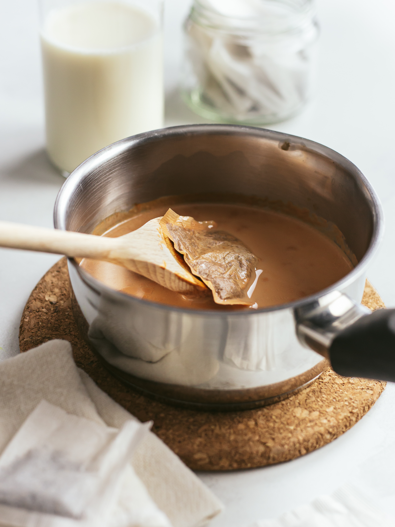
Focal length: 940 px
Q1. how wide would u say the cork trivet is
In m, please.
A1. 0.152 meters

Q2. Which lies at the greater depth: the tea bag located at [213, 256] or the cork trivet?
A2. the tea bag

Q3. How long is the tea bag located at [213, 256] physically, in m?
A3. 0.066 meters

